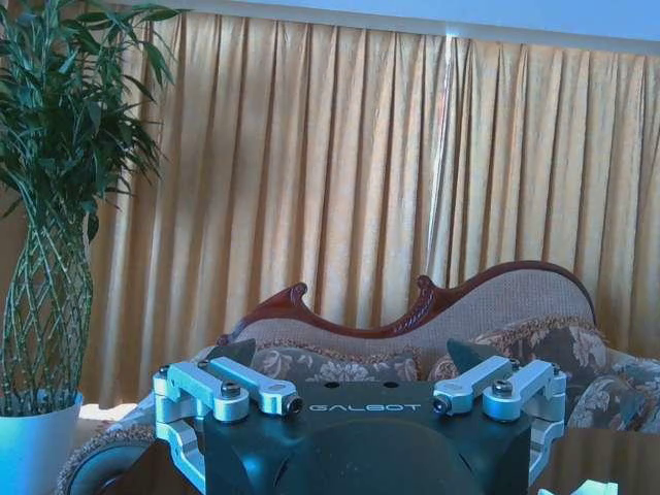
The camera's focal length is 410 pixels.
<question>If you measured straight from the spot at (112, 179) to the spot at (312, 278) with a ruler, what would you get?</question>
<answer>113.4 centimeters</answer>
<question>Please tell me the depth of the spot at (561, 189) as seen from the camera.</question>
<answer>242.3 centimeters</answer>
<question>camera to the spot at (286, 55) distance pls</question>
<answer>234.1 centimeters</answer>
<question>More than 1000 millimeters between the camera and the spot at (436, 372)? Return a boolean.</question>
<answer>true</answer>
